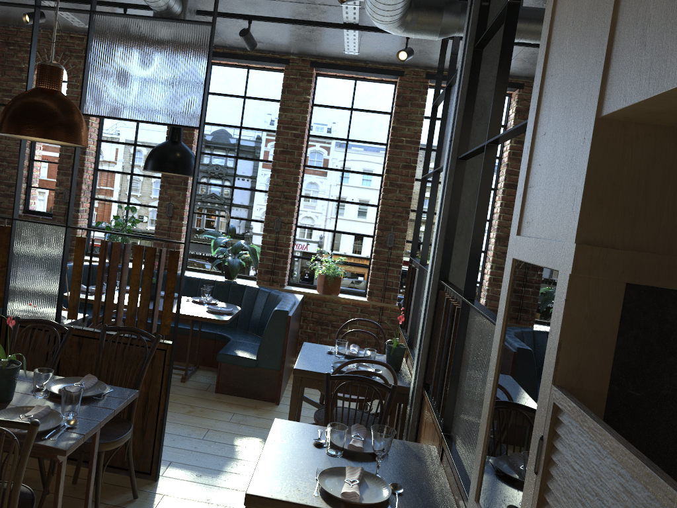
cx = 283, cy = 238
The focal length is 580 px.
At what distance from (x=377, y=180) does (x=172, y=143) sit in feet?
7.75

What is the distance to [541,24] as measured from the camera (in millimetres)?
3557

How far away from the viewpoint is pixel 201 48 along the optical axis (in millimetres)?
3329

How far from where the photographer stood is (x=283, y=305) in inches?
205

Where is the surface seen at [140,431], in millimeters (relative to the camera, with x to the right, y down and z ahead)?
(-842, 1139, 3447)

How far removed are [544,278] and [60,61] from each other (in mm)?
6324

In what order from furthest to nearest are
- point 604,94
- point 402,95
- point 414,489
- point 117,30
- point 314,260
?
point 314,260 → point 402,95 → point 117,30 → point 414,489 → point 604,94

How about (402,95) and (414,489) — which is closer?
(414,489)

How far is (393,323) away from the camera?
6215 mm

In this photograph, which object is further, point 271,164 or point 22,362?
point 271,164

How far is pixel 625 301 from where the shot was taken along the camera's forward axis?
4.27 ft

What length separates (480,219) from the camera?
8.08 ft

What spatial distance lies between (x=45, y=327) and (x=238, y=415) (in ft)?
6.45

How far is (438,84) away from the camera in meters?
4.76

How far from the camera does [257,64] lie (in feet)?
21.0

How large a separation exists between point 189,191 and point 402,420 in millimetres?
3828

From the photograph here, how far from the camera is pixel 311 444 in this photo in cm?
247

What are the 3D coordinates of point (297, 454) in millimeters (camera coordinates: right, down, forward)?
(59, 871, 2353)

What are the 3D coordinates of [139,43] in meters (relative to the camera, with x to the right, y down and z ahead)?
(-0.83, -1.13, 3.37)

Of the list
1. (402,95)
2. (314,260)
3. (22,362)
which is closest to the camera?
(22,362)

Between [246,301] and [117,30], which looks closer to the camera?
[117,30]

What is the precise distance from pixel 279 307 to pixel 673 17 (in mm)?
4281

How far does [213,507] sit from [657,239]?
274 centimetres
